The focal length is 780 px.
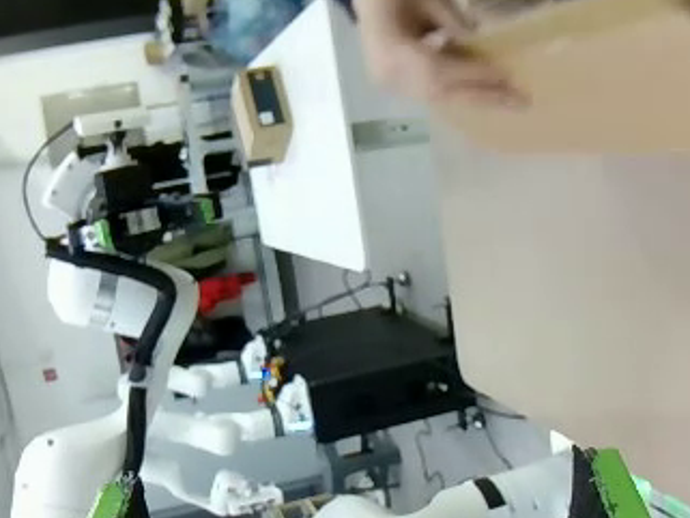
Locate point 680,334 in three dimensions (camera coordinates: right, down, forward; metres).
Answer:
(0.282, 0.060, 0.617)

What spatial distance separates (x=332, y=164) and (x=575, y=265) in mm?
1004

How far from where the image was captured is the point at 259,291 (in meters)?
5.276

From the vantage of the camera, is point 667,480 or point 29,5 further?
point 29,5

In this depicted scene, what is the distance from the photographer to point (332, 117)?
165.8 cm

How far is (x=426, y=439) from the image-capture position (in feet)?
11.733

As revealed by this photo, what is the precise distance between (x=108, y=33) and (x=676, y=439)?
18.210 ft

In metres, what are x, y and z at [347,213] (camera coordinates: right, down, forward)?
(0.005, -0.097, 1.685)

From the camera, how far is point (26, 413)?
5541 millimetres

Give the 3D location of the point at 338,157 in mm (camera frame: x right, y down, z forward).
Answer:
(-13, -215, 1661)

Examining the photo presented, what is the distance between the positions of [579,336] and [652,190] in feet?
0.672

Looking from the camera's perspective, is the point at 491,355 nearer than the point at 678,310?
No

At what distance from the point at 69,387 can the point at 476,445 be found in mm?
3677

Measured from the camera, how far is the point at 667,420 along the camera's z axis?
0.647 meters

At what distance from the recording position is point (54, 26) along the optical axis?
535.3cm

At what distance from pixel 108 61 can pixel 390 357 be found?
12.401 ft

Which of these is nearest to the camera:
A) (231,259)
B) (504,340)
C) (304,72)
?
(504,340)

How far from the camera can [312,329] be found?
3208 millimetres

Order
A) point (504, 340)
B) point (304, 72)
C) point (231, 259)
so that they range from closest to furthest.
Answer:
1. point (504, 340)
2. point (304, 72)
3. point (231, 259)

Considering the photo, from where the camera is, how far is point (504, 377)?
957 millimetres

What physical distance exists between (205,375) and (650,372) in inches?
107.93

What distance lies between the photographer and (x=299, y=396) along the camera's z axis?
265.1 cm

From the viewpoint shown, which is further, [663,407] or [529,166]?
[529,166]
